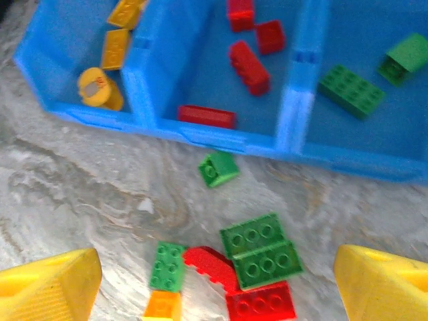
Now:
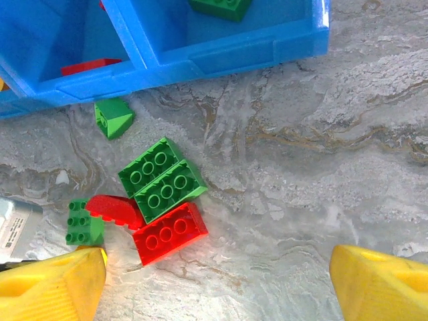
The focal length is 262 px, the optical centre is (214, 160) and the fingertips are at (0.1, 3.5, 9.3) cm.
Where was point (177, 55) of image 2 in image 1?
[320, 152]
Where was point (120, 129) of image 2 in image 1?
[223, 182]
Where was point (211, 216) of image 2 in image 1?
[298, 295]
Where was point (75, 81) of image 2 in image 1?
[202, 132]
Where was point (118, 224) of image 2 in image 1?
[212, 280]
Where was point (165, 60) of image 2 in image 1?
[307, 151]
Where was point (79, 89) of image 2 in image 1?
[199, 138]
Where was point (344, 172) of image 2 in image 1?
out of view
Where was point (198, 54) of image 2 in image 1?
[340, 158]
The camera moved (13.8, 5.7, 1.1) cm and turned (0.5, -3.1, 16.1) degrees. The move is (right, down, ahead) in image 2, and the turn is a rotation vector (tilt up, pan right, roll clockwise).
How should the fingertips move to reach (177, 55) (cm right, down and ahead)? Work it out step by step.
Same point in image 1: (320, 152)
Lens distortion: small
Without the rotation = (320, 152) rotated by (-0.5, 3.1, -16.1) degrees = (330, 122)
Parallax in x = 330 - 177 = 153 px
Pixels from centre = 330 - 214 = 116 px
Depth = (focal length * move right - pixels from centre * move ahead) / parallax = (262 * 13.8 - 116 * 1.1) / 153 = (3615.6 - 127.6) / 153 = 3488 / 153 = 22.8 cm
Right of the camera = (x - centre x) * depth / focal length = (177 - 214) * 22.8 / 262 = -3.2 cm
Down from the camera = (y - centre y) * depth / focal length = (55 - 160) * 22.8 / 262 = -9.1 cm
Offset = (right, down, depth) - fingertips = (-3.2, -9.1, 22.8) - (0.1, 3.5, 9.3) = (-3.3, -12.6, 13.5) cm
Between the fingers? no
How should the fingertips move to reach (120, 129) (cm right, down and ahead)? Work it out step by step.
Same point in image 1: (223, 182)
Lens distortion: small
Without the rotation = (223, 182) rotated by (-0.5, 3.1, -16.1) degrees = (243, 179)
Parallax in x = 243 - 120 = 123 px
Pixels from centre = 243 - 214 = 29 px
Depth = (focal length * move right - pixels from centre * move ahead) / parallax = (262 * 13.8 - 29 * 1.1) / 123 = (3615.6 - 31.9) / 123 = 3583.7 / 123 = 29.1 cm
Right of the camera = (x - centre x) * depth / focal length = (120 - 214) * 29.1 / 262 = -10.4 cm
Down from the camera = (y - centre y) * depth / focal length = (129 - 160) * 29.1 / 262 = -3.4 cm
Offset = (right, down, depth) - fingertips = (-10.4, -3.4, 29.1) - (0.1, 3.5, 9.3) = (-10.5, -6.9, 19.8) cm
Between the fingers? no
